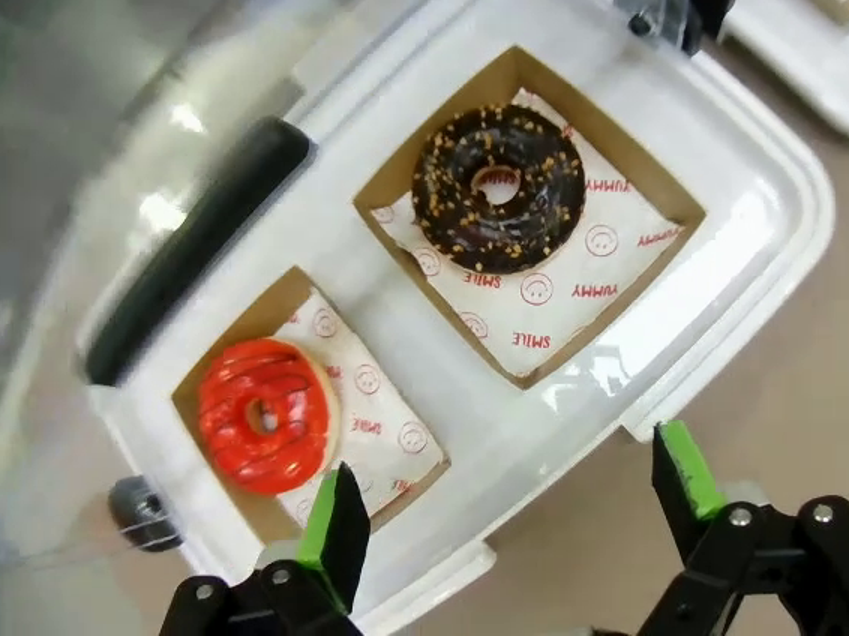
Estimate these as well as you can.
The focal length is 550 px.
A box must be placed so both the dark sprinkled donut located at (509, 237) and the red-glazed donut located at (269, 417) are to its right in the image. Which one should it sit just beside, the dark sprinkled donut located at (509, 237) or the red-glazed donut located at (269, 417)? the red-glazed donut
Making a two-panel strip of the dark sprinkled donut located at (509, 237) and the red-glazed donut located at (269, 417) arranged as they are in the photo, which panel goes on the left, the dark sprinkled donut located at (509, 237) or the red-glazed donut located at (269, 417)? the red-glazed donut
Scanning this photo from bottom to top, which do you reach first, the red-glazed donut located at (269, 417) or the dark sprinkled donut located at (509, 237)? the red-glazed donut
